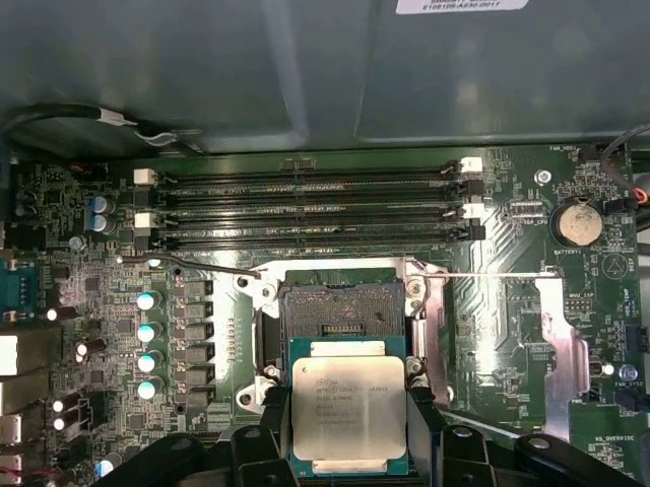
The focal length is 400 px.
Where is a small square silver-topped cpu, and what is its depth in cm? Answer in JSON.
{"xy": [348, 400], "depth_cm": 15.3}
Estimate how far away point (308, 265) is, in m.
0.19
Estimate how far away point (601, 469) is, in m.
0.09
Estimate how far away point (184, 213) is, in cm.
19.4
